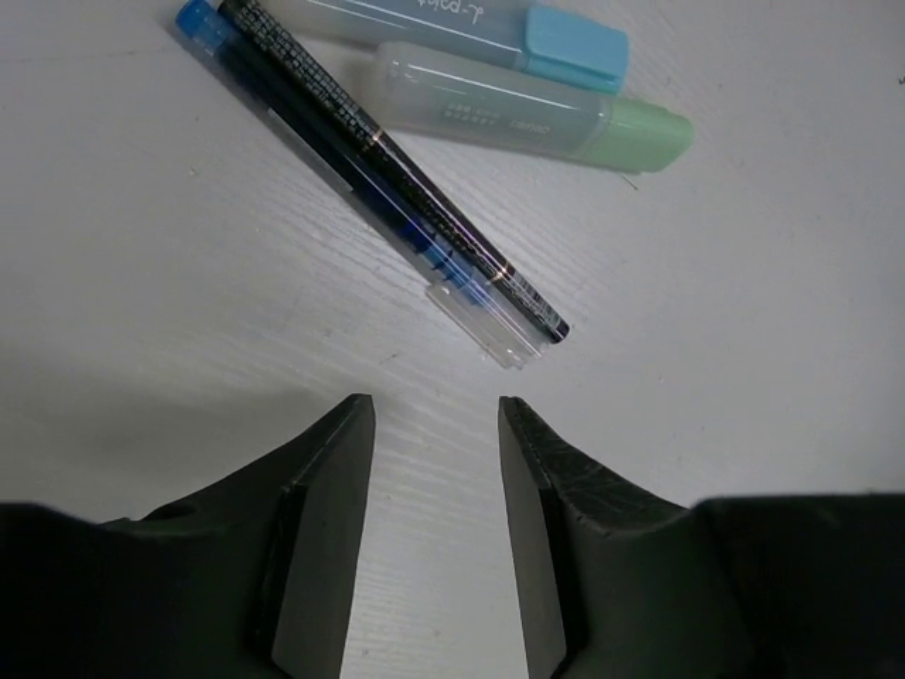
Suppose a bug flipped the camera feed horizontally. Would the blue-capped highlighter near (552, 43) then show up to the left or right of the pen near (398, 161)?
left

From the viewpoint of someone looking back toward the camera, is the pen near (398, 161) right of the blue-capped highlighter near (552, 43)?
yes

